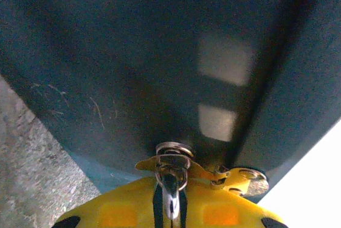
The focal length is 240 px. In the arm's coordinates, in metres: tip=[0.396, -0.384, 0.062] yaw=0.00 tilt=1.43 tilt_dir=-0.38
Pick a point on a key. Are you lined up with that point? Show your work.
Key: pixel (178, 167)
Where the gripper would land if lowered straight down: (70, 177)
Error right in the picture: about -0.004 m
Error up in the picture: about 0.029 m
Picture right, in the arm's axes = (cos(yaw), sin(yaw)) = (cos(0.00), sin(0.00)) = (1.000, 0.000)
Picture up, in the arm's axes = (-sin(yaw), cos(yaw)) = (0.000, 1.000)
Move = error right * picture right + error up * picture up = -0.004 * (1.000, 0.000) + 0.029 * (0.000, 1.000) = (-0.004, 0.029) m
Target = tip + move = (0.396, -0.384) + (-0.004, 0.029) = (0.392, -0.355) m
Length of the move = sqrt((-0.004)^2 + 0.029^2) = 0.029 m
Lined up (within 0.02 m)? 0.029 >= 0.02, so no
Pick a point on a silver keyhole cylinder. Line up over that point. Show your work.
Silver keyhole cylinder: pixel (174, 150)
Where the gripper would land if lowered straight down: (70, 177)
Error right in the picture: about 0.000 m
Error up in the picture: about 0.032 m
Picture right, in the arm's axes = (cos(yaw), sin(yaw)) = (cos(0.00), sin(0.00)) = (1.000, 0.000)
Picture up, in the arm's axes = (-sin(yaw), cos(yaw)) = (0.000, 1.000)
Move = error right * picture right + error up * picture up = 0.000 * (1.000, 0.000) + 0.032 * (0.000, 1.000) = (0.000, 0.032) m
Target = tip + move = (0.396, -0.384) + (0.000, 0.032) = (0.396, -0.352) m
Length of the move = sqrt(0.000^2 + 0.032^2) = 0.032 m
Already lined up (within 0.02 m)? 0.032 >= 0.02, so no
